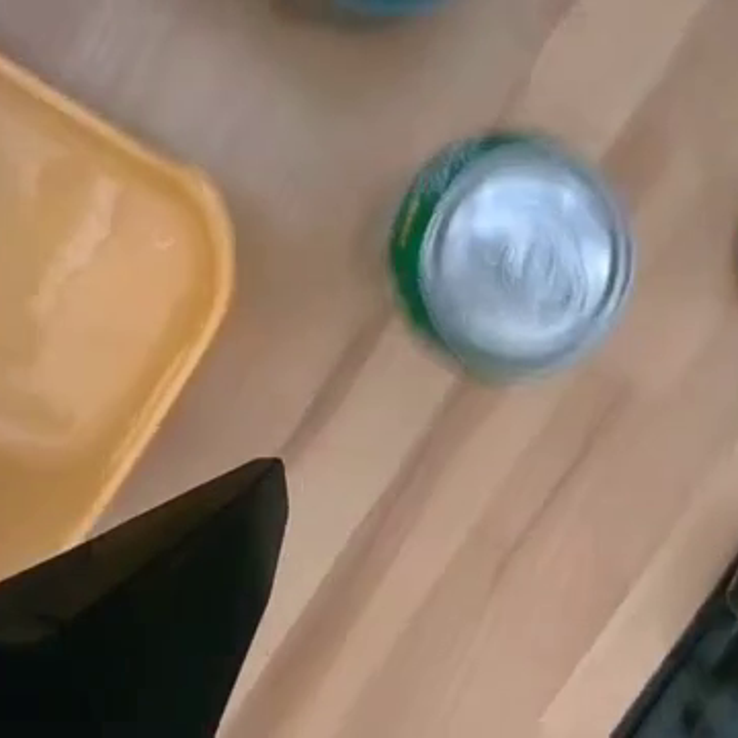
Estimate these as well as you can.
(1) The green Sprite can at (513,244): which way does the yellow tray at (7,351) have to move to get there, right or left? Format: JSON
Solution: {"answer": "right"}
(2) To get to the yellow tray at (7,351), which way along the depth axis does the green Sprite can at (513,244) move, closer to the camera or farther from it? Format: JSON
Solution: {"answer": "farther"}
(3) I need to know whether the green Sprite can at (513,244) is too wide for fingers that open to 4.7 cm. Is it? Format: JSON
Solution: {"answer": true}
